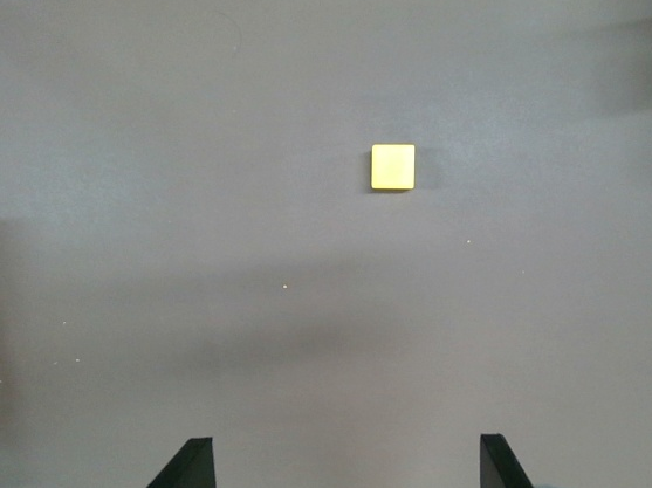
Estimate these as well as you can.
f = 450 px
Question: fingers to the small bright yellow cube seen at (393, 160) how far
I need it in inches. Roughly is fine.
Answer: about 16 in

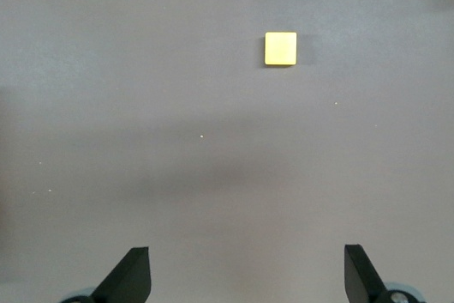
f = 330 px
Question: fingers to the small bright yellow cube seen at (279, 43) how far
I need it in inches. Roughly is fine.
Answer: about 16 in

